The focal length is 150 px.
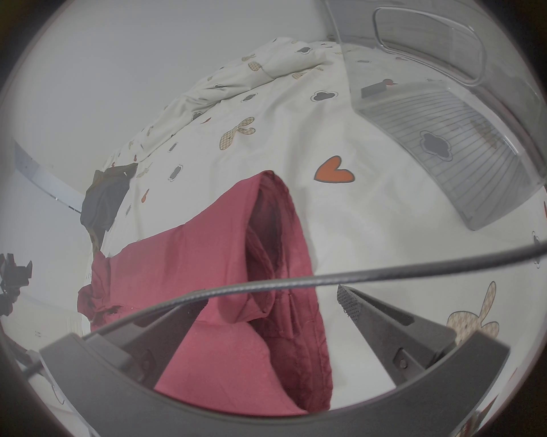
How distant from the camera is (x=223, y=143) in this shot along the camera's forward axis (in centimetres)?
24.4

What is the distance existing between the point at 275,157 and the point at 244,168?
0.146 feet

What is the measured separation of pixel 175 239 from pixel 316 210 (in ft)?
0.54

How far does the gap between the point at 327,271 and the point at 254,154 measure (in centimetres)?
17.0

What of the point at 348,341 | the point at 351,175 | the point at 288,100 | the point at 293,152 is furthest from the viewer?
the point at 288,100

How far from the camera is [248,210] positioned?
9.6cm

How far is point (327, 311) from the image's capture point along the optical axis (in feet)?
0.29

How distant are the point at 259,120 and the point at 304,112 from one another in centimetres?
8.1

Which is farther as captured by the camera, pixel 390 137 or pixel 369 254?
pixel 390 137

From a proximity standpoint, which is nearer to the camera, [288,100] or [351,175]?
[351,175]

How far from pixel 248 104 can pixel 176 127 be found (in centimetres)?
36.5

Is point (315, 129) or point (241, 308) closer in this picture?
point (241, 308)

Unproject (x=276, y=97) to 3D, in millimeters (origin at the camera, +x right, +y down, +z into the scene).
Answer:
(7, -253, 256)

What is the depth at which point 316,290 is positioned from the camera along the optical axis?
0.10 meters

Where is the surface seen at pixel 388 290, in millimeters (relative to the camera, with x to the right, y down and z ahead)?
(77, 48, 77)

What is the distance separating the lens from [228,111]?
12.52 inches

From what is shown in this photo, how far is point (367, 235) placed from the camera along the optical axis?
9.9 cm

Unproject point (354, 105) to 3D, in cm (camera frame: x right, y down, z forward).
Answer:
(11.5, -15.9, 16.0)

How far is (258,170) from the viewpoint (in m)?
0.18

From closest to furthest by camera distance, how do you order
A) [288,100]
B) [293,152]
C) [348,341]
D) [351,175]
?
[348,341]
[351,175]
[293,152]
[288,100]

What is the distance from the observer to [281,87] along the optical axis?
0.28 meters

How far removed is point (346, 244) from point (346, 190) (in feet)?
0.16

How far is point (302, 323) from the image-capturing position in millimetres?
83
